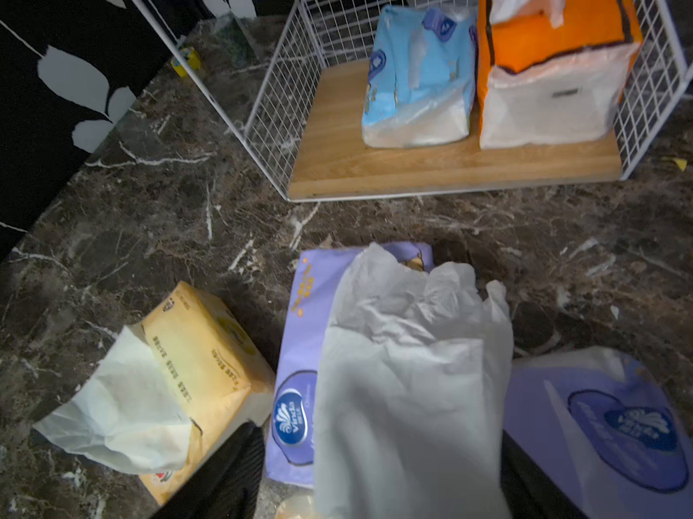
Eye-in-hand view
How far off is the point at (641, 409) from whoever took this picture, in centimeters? approx. 12.0cm
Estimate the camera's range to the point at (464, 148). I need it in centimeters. approx. 25.7cm
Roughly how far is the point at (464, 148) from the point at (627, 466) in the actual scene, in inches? approx. 8.9in
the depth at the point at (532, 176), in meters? approx. 0.225m
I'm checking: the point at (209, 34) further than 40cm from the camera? yes
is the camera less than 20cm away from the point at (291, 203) no
